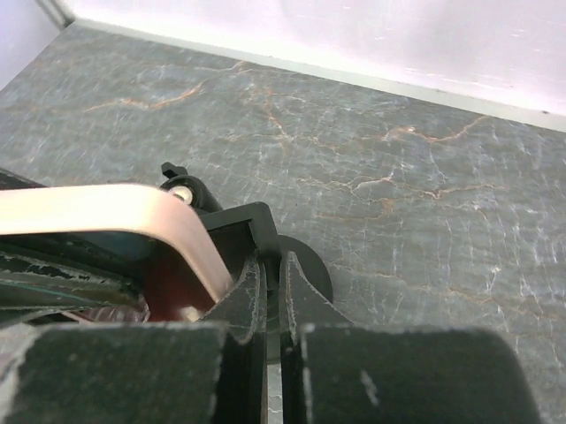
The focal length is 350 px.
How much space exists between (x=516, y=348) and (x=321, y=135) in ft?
0.858

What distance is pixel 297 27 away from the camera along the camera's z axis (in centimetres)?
42.5

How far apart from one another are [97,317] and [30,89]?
56.7cm

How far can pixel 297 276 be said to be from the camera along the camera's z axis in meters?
0.113

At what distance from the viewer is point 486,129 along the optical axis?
346 millimetres

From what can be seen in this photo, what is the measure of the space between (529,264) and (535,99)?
0.610 ft

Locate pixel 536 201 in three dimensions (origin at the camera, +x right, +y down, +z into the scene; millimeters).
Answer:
(225, -10, 302)

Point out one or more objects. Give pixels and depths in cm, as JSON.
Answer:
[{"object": "back wall", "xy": [354, 35], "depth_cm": 39.7}, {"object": "phone stand", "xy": [252, 225], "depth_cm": 13.2}]

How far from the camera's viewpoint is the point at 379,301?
289 mm

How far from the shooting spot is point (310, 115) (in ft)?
1.311

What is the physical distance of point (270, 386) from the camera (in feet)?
0.257

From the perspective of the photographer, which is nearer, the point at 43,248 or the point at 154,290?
the point at 43,248

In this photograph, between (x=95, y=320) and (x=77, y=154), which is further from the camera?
(x=77, y=154)

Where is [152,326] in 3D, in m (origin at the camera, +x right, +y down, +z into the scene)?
(-0.013, 0.012, 0.035)

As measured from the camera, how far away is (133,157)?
0.423 metres

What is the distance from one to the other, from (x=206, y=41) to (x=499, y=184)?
16.77 inches

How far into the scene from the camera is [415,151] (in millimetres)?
350

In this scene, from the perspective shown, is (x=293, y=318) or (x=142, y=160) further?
(x=142, y=160)
